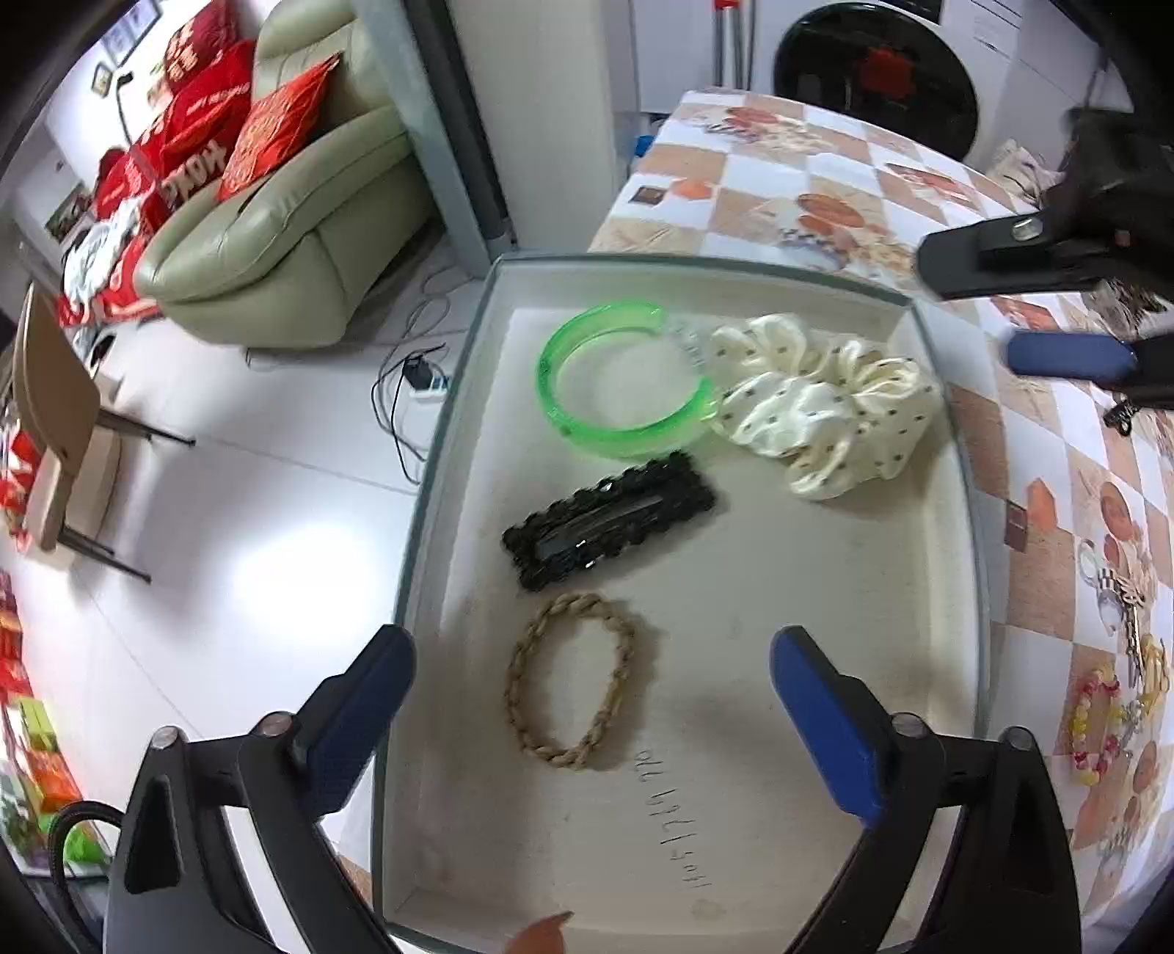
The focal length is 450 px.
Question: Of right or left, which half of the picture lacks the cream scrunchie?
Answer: left

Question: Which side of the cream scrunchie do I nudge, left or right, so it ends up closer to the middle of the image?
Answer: right

